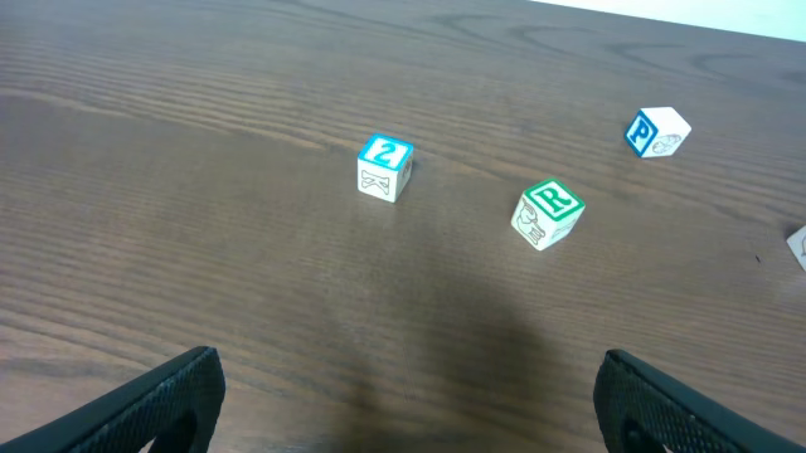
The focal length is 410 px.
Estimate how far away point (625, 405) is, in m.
0.083
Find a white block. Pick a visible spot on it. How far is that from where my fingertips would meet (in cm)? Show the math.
Where the fingertips would meet: pixel (402, 371), depth ≈ 9.5 cm
White block: pixel (384, 156), depth ≈ 26.4 cm
Ahead = object depth − fingertip depth = 26.4 − 9.5 = 16.9 cm
Right of the fingertips ≈ -1.3 cm
Down from the fingertips ≈ -7.9 cm
Distance = √(ahead² + right² + down²) = √(16.9² + (-1.3)² + (-7.9)²) = 18.7 cm
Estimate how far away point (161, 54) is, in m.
0.376
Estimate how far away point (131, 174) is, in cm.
28.1
